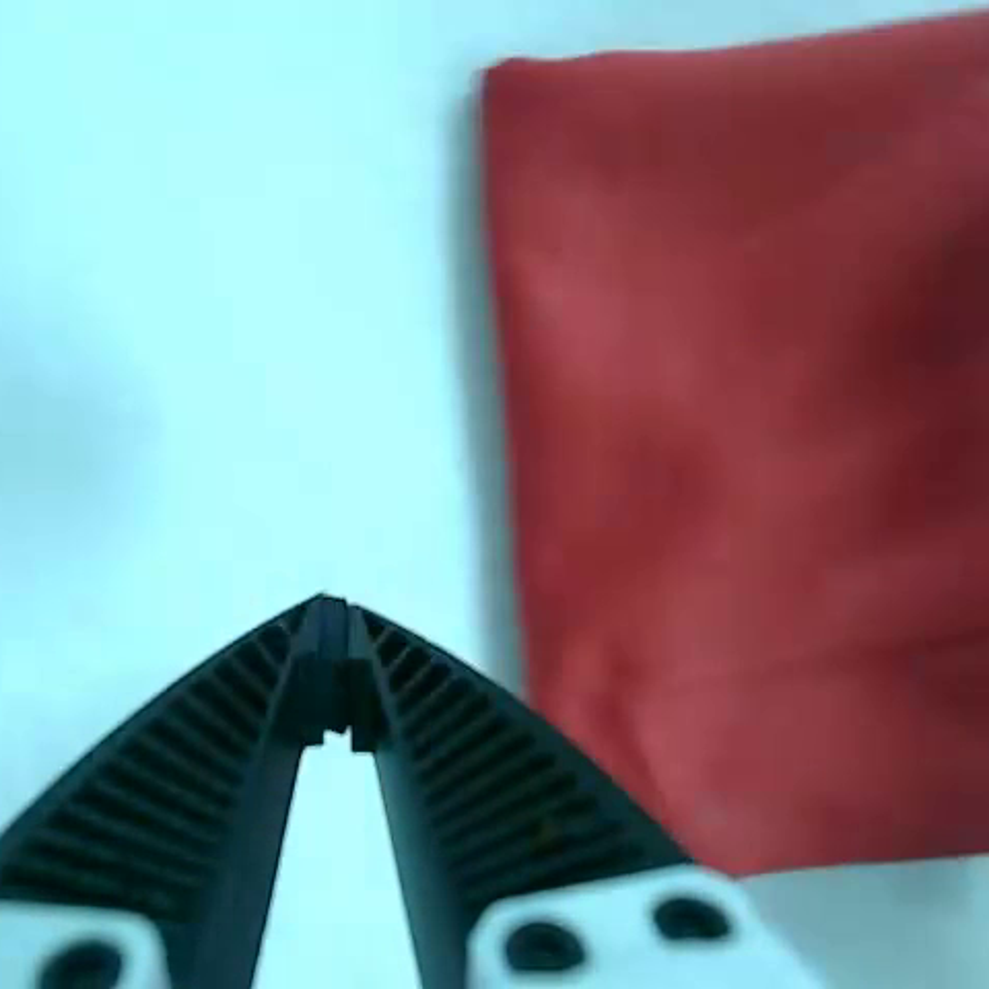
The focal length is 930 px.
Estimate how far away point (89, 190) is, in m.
0.181
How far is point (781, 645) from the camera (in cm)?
18.9
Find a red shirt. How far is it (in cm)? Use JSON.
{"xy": [767, 456], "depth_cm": 18.3}
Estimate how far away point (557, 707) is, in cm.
19.1
